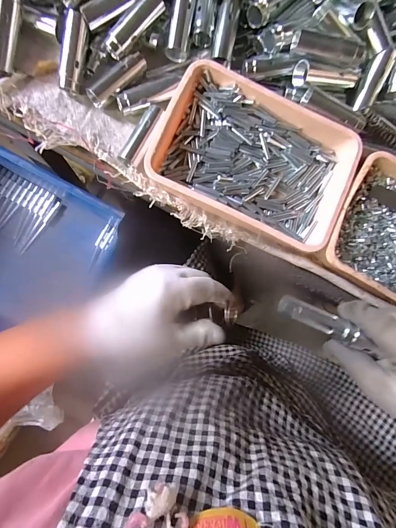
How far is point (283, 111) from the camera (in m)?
0.30
